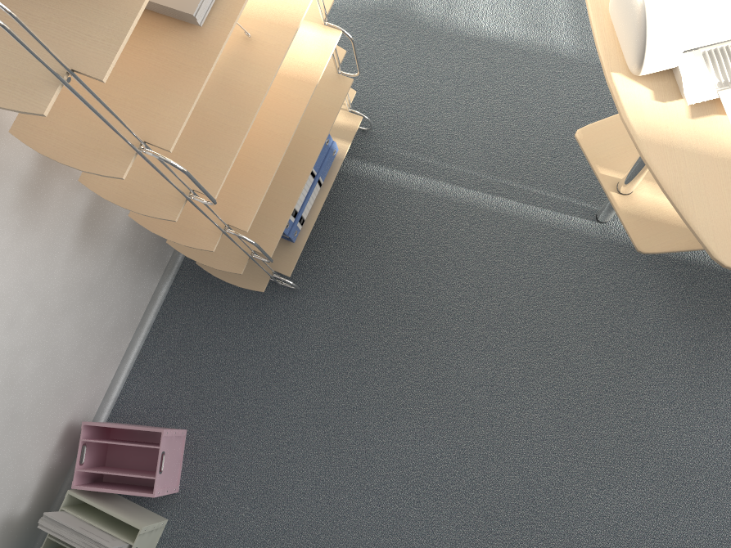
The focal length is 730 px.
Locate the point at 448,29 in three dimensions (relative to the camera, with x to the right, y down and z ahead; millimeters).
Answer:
(279, -818, 2422)

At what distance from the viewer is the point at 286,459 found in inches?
85.7

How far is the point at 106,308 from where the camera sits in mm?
2049

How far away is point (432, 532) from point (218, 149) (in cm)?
128

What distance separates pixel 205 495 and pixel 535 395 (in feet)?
3.36

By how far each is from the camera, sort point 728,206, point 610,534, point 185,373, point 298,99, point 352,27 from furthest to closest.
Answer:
point 352,27 > point 185,373 > point 610,534 > point 298,99 > point 728,206

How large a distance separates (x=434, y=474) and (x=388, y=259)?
0.66 metres

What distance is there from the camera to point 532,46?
2381mm

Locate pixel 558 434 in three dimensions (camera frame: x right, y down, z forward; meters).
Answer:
(0.56, 0.46, 2.12)

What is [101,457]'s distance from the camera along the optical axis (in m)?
2.19

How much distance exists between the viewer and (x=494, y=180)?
7.54 ft

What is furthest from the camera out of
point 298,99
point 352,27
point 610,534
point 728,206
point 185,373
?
point 352,27

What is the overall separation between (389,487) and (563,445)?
0.52 meters

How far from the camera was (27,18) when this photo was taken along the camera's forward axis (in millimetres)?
980

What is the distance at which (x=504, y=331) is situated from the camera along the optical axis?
2192mm

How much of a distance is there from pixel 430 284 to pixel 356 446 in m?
0.54

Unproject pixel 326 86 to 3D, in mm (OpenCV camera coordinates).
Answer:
(-109, -522, 2004)

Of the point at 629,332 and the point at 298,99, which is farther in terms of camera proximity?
the point at 629,332

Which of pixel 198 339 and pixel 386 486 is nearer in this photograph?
pixel 386 486

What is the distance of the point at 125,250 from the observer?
2.03 m

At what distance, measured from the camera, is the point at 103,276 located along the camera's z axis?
1966mm

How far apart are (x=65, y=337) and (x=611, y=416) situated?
1532mm

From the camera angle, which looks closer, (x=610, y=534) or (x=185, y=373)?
(x=610, y=534)
